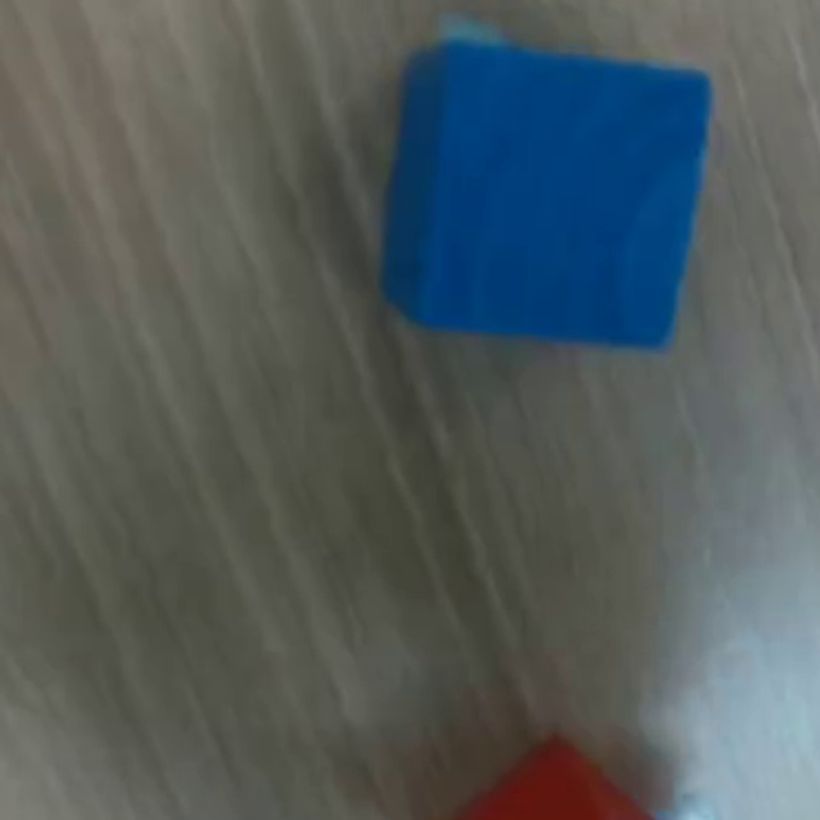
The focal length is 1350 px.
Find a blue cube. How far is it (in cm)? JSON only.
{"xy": [544, 189], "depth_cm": 12.5}
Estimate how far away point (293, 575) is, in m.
0.162
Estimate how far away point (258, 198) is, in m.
0.150
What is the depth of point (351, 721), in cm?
16.8
